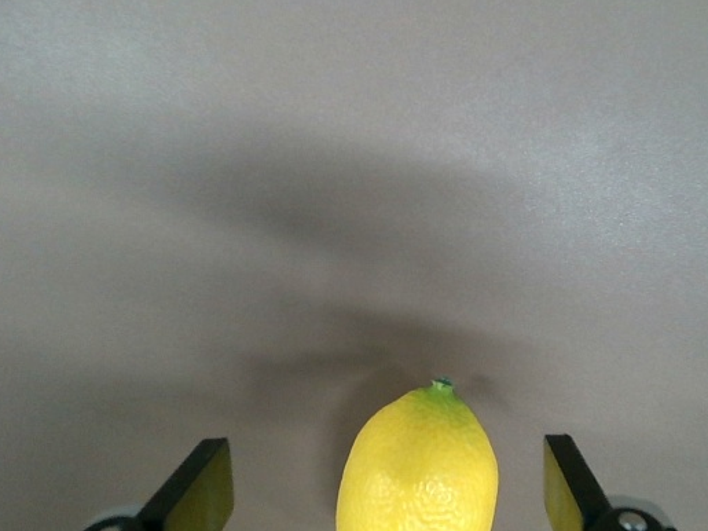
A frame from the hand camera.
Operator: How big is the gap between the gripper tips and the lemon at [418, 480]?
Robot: About 2.1 cm from the lemon at [418, 480].
